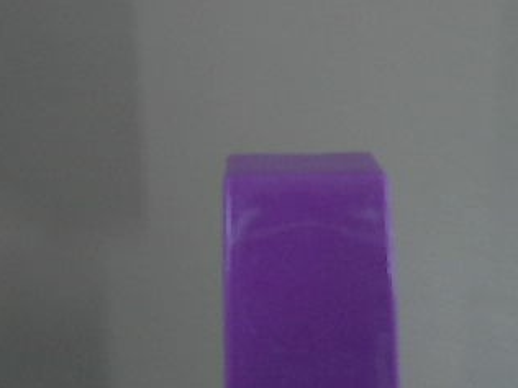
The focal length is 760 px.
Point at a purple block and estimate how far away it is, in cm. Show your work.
Location: (308, 264)
Opposite edges: (227, 332), (395, 331)
Size in the image = sqrt((395 - 227)**2 + (332 - 331)**2) = 168 px
Real size ~ 2.9 cm
Depth = focal length * real size / size in the image = 760 * 2.9 / 168 = 13.1 cm
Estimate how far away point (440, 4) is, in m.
0.271
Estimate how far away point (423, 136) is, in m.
0.276
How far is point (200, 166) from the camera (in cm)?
26.8
